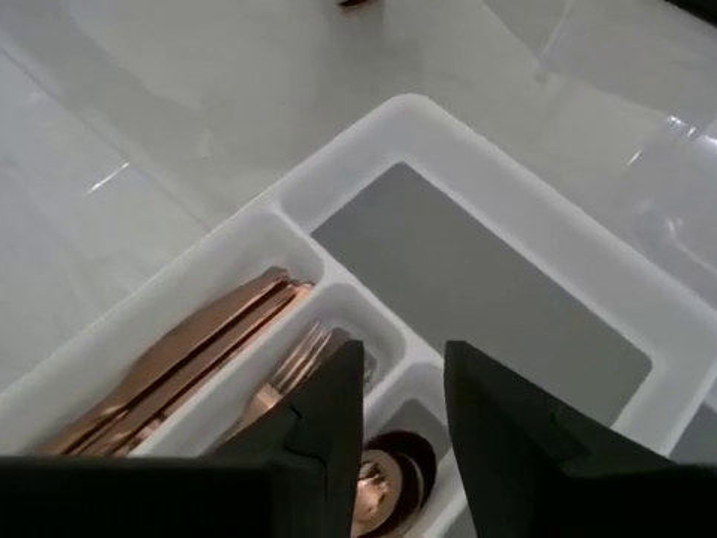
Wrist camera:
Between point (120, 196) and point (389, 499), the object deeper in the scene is point (120, 196).
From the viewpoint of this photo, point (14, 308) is 0.286m away.
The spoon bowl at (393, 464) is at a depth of 0.229m.
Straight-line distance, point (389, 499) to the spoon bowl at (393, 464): 0.016m.
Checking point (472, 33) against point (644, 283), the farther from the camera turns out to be point (472, 33).
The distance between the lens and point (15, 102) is 0.353m.
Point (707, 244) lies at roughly 0.331m from the camera.
